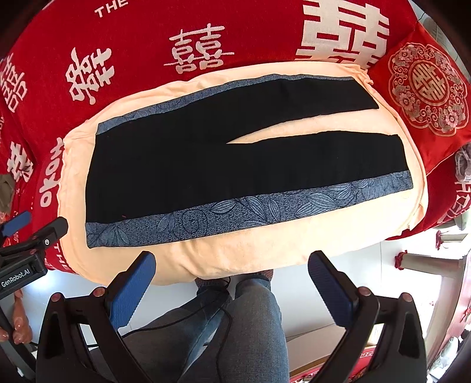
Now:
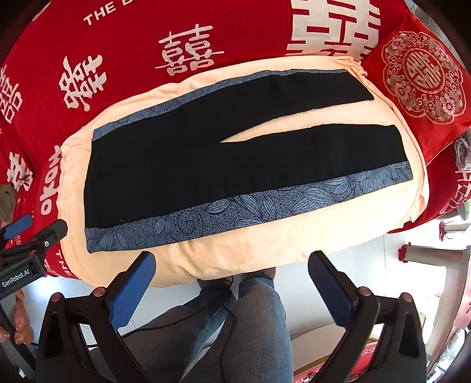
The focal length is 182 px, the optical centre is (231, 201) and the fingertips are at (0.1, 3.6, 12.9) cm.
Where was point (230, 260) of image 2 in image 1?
[232, 261]
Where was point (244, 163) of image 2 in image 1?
[251, 165]
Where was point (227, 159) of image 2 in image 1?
[233, 161]
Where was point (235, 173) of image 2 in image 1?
[242, 175]
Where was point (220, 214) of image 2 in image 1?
[225, 214]
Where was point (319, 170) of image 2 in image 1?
[324, 175]
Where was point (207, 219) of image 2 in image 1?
[211, 219]
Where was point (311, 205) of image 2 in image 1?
[314, 210]
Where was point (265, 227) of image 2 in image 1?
[268, 229]
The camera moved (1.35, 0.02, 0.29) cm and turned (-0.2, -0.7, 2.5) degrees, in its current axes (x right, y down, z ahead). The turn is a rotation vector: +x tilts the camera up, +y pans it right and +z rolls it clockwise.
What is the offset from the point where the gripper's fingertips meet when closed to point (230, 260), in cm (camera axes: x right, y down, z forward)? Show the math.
Match in image 1: (232, 261)
Lens distortion: small
With the camera's turn undone = (232, 261) rotated by (0.2, 0.7, -2.5) degrees = (237, 260)
Disparity in x = 237 - 230 = 7 px, too small to triangulate
Depth ≈ 35.3 cm
Right of the camera ≈ -0.3 cm
Down from the camera ≈ 12.1 cm
From the fingertips = (right, down, depth) - fingertips = (-0.3, 12.1, 35.3) - (0.1, 3.6, 12.9) = (-0.4, 8.5, 22.4) cm
Would closing now pinch that exact spot? no
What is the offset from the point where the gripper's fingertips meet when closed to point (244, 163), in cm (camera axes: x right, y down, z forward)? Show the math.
Match in image 1: (251, 165)
Lens distortion: small
With the camera's turn undone = (251, 165) rotated by (0.2, 0.7, -2.5) degrees = (252, 163)
Disparity in x = 252 - 244 = 8 px, too small to triangulate
Depth ≈ 31.8 cm
Right of the camera = (x - centre x) * depth / focal length = (244 - 231) * 31.8 / 182 = 2.3 cm
Down from the camera = (y - centre y) * depth / focal length = (163 - 201) * 31.8 / 182 = -6.6 cm
From the fingertips = (right, down, depth) - fingertips = (2.3, -6.6, 31.8) - (0.1, 3.6, 12.9) = (2.2, -10.2, 18.9) cm
Would closing now pinch that exact spot? no
